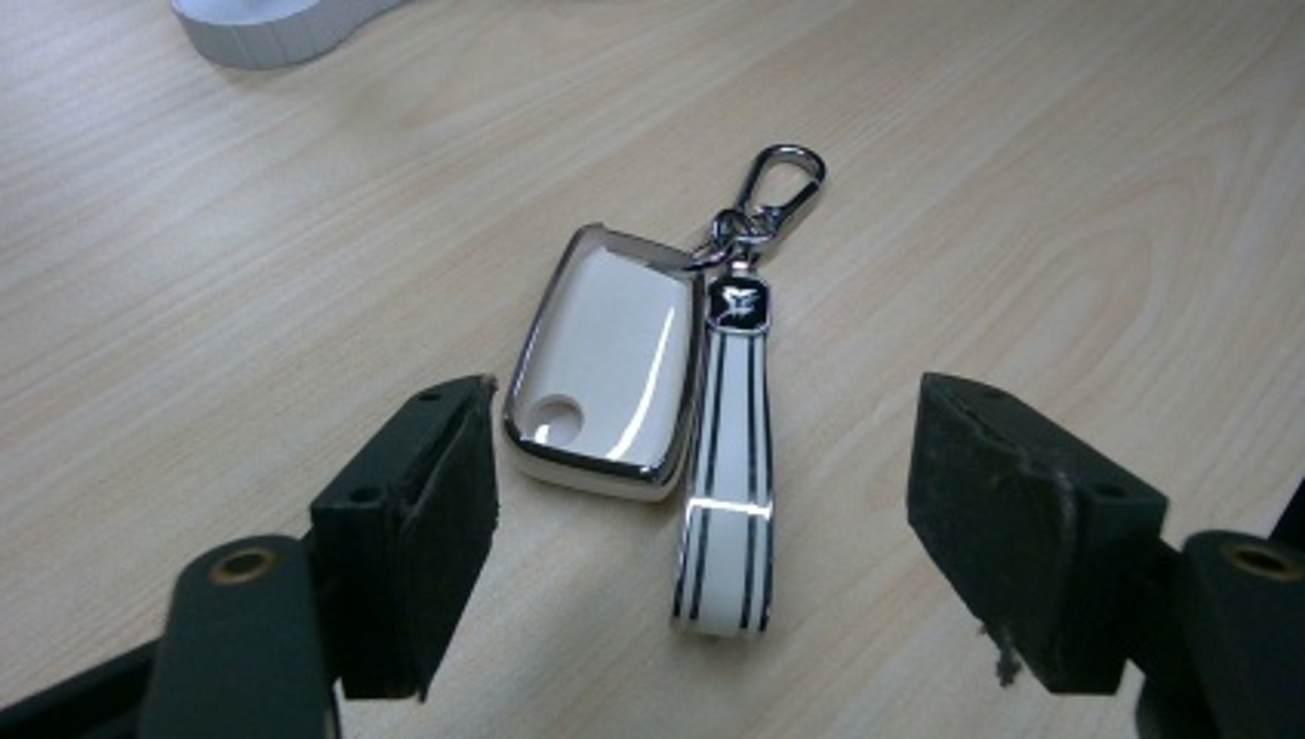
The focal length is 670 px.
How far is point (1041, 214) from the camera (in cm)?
20.0
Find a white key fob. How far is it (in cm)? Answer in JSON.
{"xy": [604, 377], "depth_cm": 15.4}
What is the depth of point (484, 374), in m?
0.17
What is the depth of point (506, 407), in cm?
15.1
